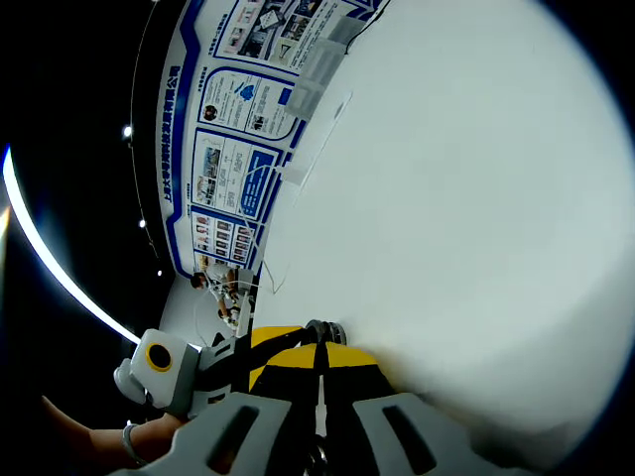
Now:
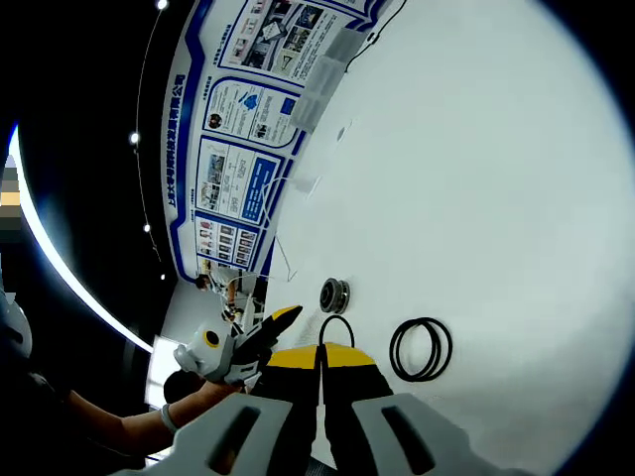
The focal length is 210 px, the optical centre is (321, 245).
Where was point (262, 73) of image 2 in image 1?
[259, 63]
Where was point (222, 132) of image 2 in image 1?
[218, 124]
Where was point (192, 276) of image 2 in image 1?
[190, 272]
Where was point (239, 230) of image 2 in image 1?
[236, 226]
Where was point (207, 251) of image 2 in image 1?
[204, 247]
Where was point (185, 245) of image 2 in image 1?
[181, 241]
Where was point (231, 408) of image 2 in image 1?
on the gripper
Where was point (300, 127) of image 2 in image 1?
[299, 117]
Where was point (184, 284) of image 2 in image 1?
[181, 280]
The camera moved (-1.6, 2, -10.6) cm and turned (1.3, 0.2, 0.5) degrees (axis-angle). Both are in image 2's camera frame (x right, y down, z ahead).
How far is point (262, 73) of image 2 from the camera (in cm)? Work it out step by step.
In image 1: (259, 63)
Lens distortion: too large to triangulate
Depth by eye ≈ 144.1 cm
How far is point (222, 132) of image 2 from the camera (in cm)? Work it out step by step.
In image 1: (218, 124)
Lens distortion: too large to triangulate
Depth by eye ≈ 187.5 cm
